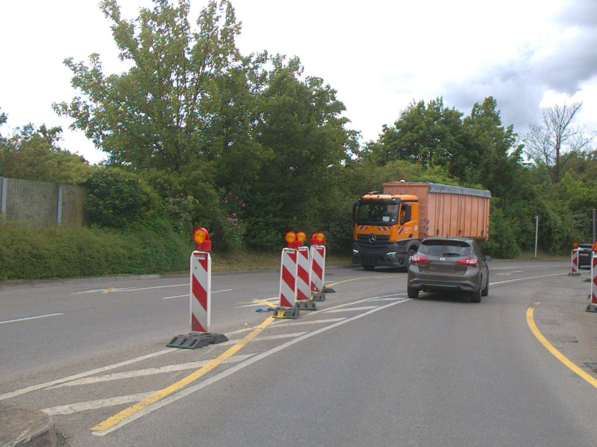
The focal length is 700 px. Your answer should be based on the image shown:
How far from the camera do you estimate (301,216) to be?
3221 centimetres

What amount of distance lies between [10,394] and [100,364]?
1.54 metres

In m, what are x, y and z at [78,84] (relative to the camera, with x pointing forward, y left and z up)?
(25.58, 7.96, 4.79)

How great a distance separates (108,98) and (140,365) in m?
20.6

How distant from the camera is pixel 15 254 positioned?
17.3 meters

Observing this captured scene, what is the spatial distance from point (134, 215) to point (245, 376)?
53.4 ft

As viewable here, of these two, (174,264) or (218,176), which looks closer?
(174,264)

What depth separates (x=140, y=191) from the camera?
22051mm

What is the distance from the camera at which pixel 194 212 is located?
25.5m

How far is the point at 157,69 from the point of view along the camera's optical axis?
26089mm

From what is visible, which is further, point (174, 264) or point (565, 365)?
point (174, 264)

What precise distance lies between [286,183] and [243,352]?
22.6m

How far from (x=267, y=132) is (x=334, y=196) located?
5.04 m

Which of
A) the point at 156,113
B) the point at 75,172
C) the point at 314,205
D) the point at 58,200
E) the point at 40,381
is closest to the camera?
the point at 40,381

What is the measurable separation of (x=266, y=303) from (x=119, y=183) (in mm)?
9093

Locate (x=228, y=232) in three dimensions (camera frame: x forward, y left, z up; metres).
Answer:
(27.17, 2.70, -0.33)

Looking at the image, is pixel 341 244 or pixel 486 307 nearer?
pixel 486 307

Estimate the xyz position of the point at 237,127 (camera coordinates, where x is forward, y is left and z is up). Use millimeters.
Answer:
(28985, 2520, 3775)

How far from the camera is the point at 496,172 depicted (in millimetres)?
49841

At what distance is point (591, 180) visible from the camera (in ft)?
183

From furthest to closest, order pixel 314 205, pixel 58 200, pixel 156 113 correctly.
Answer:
pixel 314 205 > pixel 156 113 > pixel 58 200

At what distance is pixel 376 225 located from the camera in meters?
30.2

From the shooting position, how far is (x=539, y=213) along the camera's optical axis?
50095 millimetres
